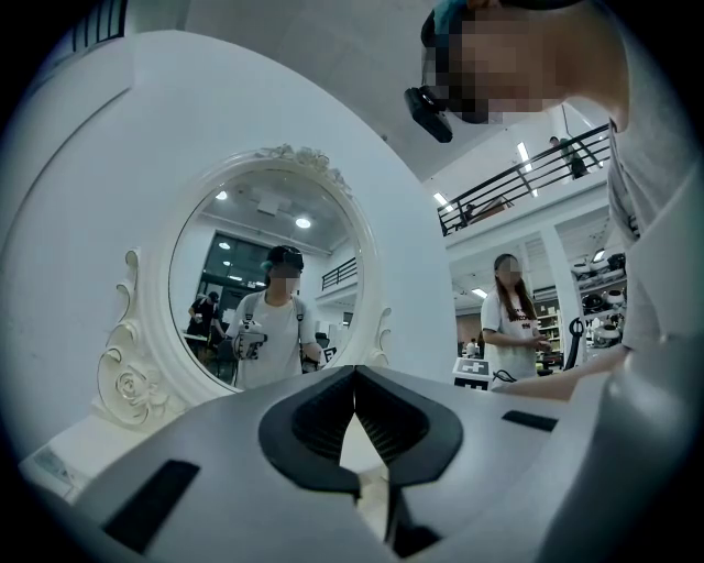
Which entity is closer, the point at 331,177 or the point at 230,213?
the point at 230,213

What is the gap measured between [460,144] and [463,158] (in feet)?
1.25

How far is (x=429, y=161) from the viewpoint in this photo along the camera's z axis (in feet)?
11.35

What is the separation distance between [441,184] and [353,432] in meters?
5.23

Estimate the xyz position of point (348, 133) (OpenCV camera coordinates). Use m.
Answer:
(-0.013, -0.716, 0.640)

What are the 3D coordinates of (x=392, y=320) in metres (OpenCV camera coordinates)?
(0.122, 0.113, 0.477)

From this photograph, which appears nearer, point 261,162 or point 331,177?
point 261,162

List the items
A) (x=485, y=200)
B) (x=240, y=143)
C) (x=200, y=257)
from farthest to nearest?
(x=485, y=200), (x=240, y=143), (x=200, y=257)

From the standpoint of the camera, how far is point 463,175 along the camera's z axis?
11.073 feet

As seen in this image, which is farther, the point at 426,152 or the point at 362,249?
the point at 426,152

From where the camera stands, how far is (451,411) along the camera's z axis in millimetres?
50

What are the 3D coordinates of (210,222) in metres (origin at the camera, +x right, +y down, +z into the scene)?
(-0.316, -0.136, 0.298)

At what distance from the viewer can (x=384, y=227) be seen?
0.57 meters

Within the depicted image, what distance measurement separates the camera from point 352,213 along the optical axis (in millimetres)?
492

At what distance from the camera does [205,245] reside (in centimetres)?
28.6

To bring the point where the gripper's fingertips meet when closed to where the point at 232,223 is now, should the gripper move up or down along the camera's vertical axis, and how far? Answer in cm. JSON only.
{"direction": "up", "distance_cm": 19.5}

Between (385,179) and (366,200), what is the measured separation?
0.885ft

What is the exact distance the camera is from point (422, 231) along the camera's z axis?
805 mm

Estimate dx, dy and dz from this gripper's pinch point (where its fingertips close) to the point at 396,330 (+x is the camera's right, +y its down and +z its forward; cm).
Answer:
(13.0, 9.2, 37.1)

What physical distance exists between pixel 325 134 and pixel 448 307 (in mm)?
978

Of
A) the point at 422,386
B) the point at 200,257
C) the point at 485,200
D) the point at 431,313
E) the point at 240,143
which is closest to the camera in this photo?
the point at 422,386

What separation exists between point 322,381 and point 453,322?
36.64 inches

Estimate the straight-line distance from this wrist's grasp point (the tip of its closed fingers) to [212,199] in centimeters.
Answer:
45.4

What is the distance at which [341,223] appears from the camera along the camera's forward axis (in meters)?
0.51

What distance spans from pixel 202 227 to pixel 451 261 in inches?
131.04

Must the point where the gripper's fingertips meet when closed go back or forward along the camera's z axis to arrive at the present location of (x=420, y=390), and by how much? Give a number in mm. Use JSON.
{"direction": "back", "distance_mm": 40}

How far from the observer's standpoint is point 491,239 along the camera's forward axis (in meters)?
2.22
